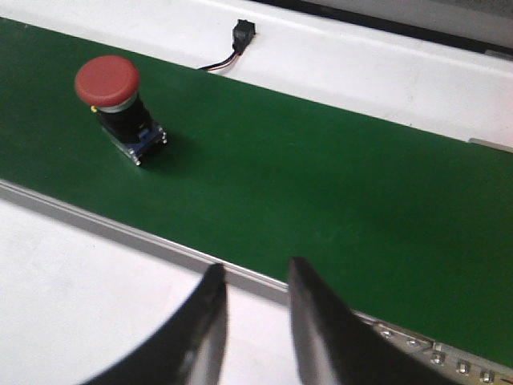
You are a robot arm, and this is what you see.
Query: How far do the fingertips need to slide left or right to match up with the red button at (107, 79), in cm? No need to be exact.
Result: Left: 9 cm.
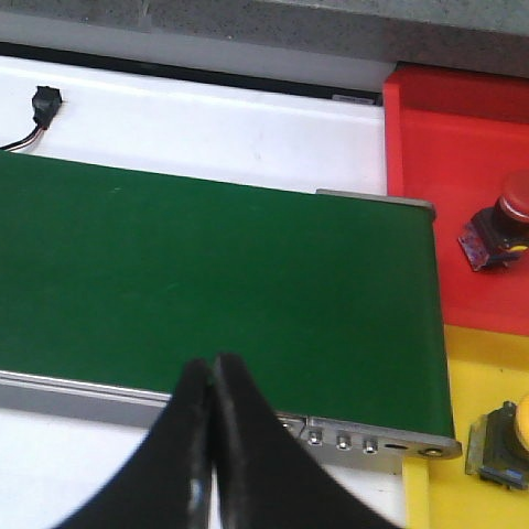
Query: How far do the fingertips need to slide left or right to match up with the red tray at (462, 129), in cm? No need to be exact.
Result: Right: 22 cm.
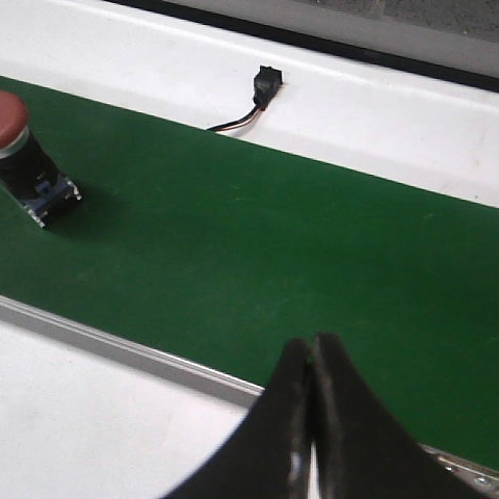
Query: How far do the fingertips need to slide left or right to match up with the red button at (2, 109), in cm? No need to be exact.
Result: Left: 15 cm.
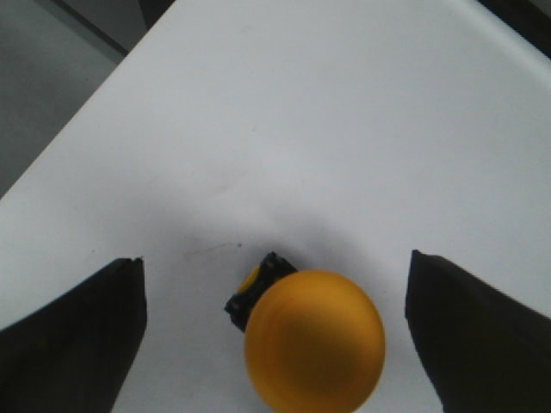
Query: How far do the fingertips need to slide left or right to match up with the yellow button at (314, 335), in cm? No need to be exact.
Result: Right: 1 cm.
